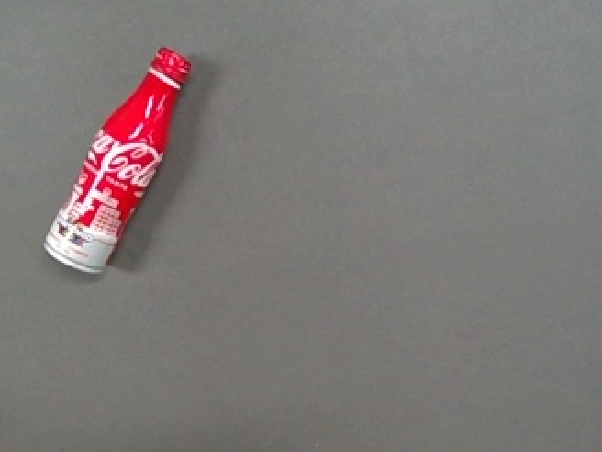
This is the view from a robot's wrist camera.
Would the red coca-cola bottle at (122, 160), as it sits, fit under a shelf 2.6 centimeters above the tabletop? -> No
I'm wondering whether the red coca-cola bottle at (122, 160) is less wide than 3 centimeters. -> No
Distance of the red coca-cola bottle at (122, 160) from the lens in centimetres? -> 55.3 centimeters
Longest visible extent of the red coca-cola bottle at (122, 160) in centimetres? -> 19.0 centimeters
